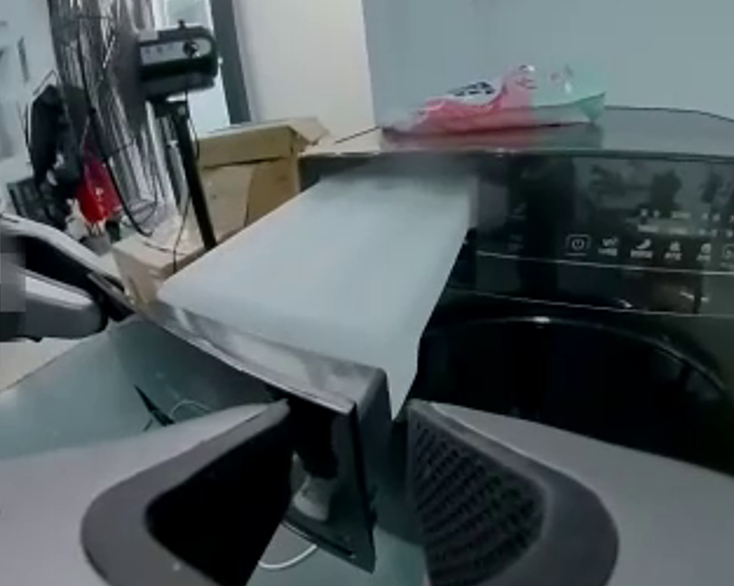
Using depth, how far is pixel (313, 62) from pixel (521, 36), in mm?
1001
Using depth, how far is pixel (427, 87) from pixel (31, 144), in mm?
3003
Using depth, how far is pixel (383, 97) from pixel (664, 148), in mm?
957
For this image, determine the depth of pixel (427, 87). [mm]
947
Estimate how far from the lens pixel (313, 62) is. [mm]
1396
